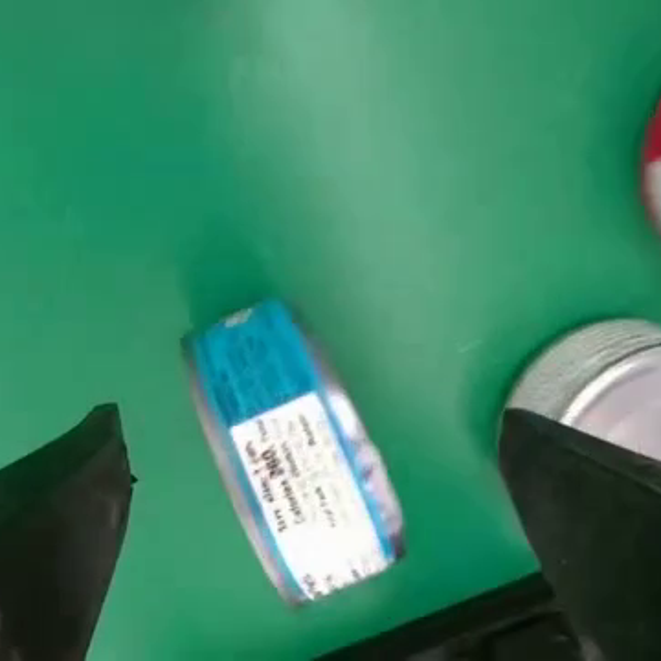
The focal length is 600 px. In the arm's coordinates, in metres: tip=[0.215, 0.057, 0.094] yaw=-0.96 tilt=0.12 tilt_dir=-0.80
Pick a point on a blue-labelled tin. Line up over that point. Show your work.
Blue-labelled tin: pixel (291, 480)
Spot straight below the gripper: (291, 349)
Gap right in the image ≈ -0.003 m
Gap up in the image ≈ -0.025 m
Image right, in the arm's axes = (cos(yaw), sin(yaw)) = (cos(-0.96), sin(-0.96)) = (0.574, -0.819)
Image up, in the arm's axes = (-sin(yaw), cos(yaw)) = (0.819, 0.574)
Move = gap right × image right + gap up × image up = -0.003 × (0.574, -0.819) + (-0.025) × (0.819, 0.574) = (-0.022, -0.012) m
Target = tip + move = (0.215, 0.057) + (-0.022, -0.012) = (0.193, 0.045) m
Distance to move = √((-0.022)² + (-0.012)²) = 0.025 m
Lined up to begin with (within 0.02 m)? 0.025 ≥ 0.02, so no
